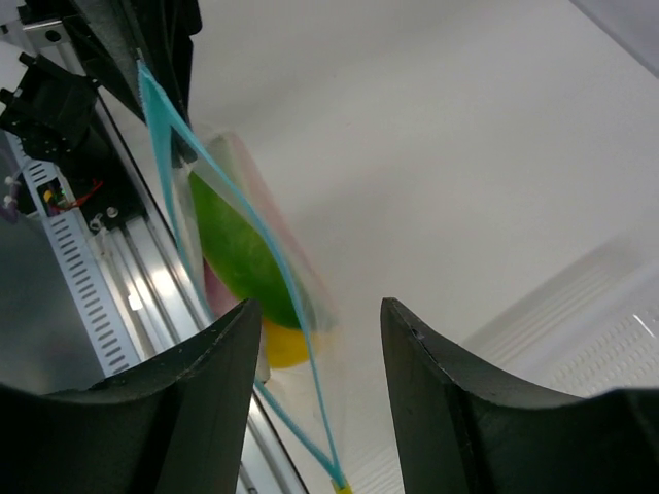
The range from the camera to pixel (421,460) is 8.7 cm.
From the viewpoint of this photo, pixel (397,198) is 51.3 cm away.
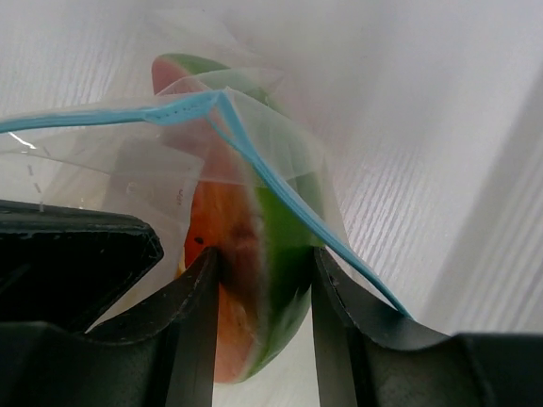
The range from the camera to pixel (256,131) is 13.4 cm.
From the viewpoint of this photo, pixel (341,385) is 8.0 cm away.
